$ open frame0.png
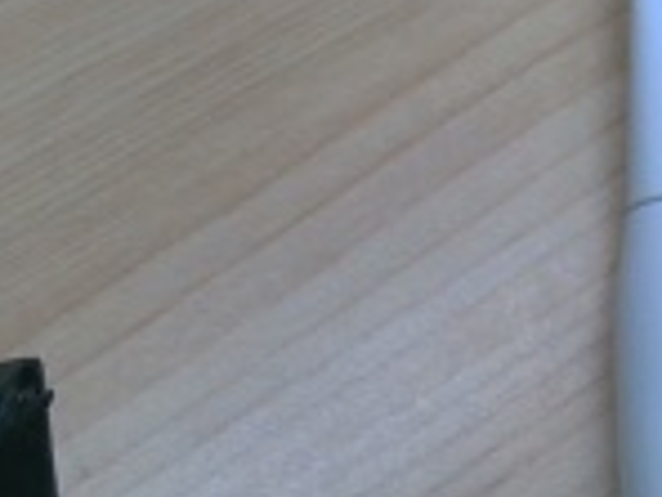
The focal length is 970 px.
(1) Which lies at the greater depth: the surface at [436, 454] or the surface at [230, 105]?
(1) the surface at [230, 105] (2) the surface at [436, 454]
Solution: 1
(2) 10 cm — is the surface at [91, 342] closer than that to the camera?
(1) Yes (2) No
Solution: 2
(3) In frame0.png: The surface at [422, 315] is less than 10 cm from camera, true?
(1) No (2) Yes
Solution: 1
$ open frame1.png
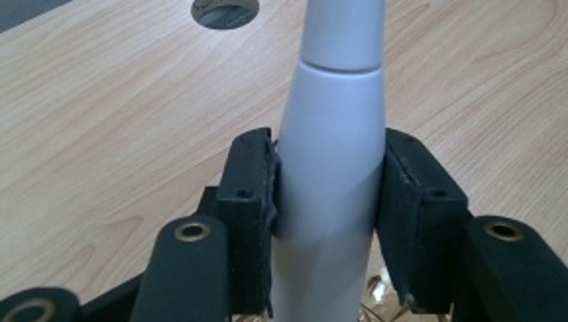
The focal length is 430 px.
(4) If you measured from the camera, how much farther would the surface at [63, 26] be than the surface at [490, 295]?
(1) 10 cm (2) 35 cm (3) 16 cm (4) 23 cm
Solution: 4
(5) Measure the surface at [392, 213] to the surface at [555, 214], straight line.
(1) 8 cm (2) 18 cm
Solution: 2
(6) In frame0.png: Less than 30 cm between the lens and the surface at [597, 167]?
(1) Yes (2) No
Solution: 1
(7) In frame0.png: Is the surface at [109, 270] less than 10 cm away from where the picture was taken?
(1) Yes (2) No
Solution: 2
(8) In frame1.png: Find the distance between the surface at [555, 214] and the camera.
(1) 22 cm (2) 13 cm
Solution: 1
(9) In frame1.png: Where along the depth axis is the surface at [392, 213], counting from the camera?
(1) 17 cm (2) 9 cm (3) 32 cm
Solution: 2
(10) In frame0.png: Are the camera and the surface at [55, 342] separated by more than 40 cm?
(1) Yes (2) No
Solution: 2
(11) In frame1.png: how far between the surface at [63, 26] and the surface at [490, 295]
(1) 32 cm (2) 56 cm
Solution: 1
